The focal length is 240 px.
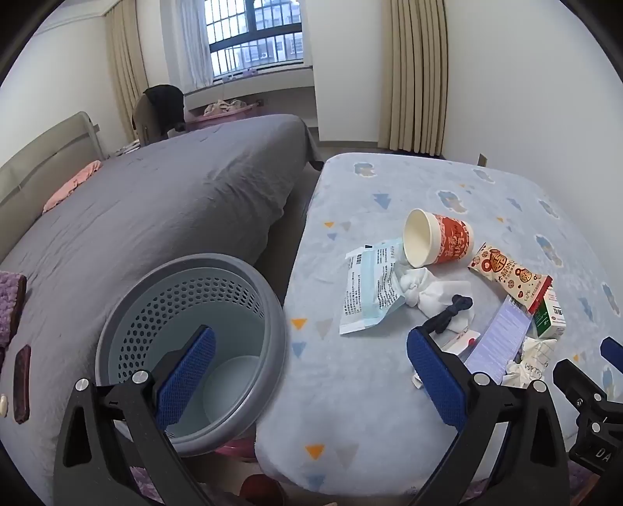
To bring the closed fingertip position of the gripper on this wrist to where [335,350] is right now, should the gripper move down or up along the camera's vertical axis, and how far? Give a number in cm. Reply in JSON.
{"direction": "down", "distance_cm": 5.4}

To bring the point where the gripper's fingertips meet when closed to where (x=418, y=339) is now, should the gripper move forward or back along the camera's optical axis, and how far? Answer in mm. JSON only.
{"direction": "back", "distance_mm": 36}

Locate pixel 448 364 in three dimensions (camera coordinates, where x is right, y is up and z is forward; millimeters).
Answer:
(50, -38, 71)

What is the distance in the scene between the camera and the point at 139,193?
528 mm

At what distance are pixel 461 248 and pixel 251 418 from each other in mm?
298

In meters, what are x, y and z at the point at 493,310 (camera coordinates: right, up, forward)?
(0.223, -0.061, 0.228)

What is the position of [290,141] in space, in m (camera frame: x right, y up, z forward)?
(-0.091, 0.497, 0.907)

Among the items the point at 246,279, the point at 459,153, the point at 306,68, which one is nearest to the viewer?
the point at 246,279

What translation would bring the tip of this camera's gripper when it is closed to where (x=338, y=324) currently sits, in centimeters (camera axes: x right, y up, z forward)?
(2.7, -3.2, 11.3)

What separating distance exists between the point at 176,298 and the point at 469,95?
5.769ft

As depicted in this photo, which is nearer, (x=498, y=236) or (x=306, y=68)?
(x=498, y=236)

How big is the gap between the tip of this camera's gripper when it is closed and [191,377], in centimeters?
7.2

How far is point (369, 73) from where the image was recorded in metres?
1.408

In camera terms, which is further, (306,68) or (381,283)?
(306,68)

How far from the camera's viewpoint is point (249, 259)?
0.655 metres

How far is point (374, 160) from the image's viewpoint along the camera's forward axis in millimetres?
558

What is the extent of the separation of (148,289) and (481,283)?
0.478 metres

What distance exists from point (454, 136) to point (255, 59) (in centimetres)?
235.4

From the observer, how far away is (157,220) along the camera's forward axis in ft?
1.326

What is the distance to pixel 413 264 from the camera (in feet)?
0.945

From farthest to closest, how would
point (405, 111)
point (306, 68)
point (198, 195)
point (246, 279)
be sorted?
point (306, 68) → point (405, 111) → point (198, 195) → point (246, 279)

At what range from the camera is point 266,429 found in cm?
16.8

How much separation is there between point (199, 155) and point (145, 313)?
22.92 inches

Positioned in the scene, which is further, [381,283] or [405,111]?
[405,111]

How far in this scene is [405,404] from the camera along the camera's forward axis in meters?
0.174

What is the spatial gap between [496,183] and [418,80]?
1410 mm

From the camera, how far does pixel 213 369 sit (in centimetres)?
41.4
